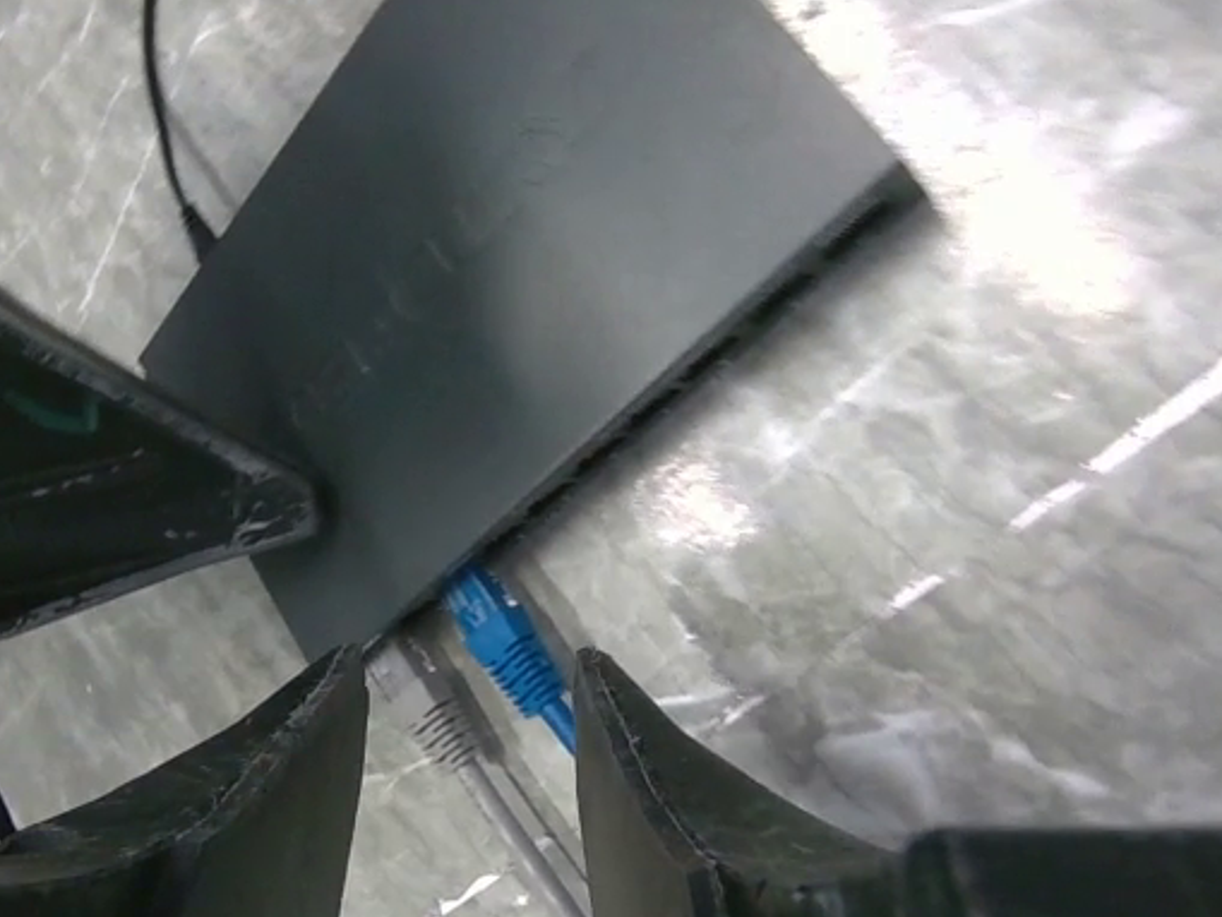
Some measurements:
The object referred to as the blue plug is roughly four centimetres long.
